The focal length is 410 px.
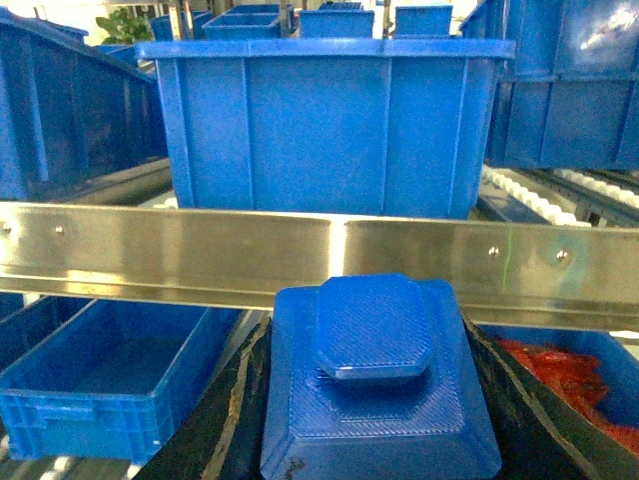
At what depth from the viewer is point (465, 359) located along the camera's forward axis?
0.262 feet

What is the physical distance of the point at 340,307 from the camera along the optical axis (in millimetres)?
76

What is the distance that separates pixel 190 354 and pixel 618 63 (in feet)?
3.186

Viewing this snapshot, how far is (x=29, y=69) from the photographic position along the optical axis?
15.75 inches

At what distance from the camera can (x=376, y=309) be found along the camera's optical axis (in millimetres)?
76

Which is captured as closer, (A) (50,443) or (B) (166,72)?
(B) (166,72)

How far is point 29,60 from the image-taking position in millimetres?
398

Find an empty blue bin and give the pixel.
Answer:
[101,384]

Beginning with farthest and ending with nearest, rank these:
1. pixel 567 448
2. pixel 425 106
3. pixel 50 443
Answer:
pixel 50 443 > pixel 425 106 > pixel 567 448

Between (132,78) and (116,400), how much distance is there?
0.557 meters

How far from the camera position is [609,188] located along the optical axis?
62.3cm

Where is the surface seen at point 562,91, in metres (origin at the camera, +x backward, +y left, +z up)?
(-0.725, -0.420, 0.284)

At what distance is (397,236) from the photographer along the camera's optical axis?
35.1 centimetres

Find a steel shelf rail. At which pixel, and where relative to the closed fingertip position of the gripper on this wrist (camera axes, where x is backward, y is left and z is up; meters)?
(201, 255), offset (-0.276, 0.128, 0.017)

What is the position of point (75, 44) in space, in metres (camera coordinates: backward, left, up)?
(-0.480, 0.303, 0.244)

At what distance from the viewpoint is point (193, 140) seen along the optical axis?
0.406 m

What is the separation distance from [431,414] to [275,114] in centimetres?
36.1

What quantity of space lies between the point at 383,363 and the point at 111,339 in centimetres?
117.8

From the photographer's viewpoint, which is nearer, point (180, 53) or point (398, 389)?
point (398, 389)
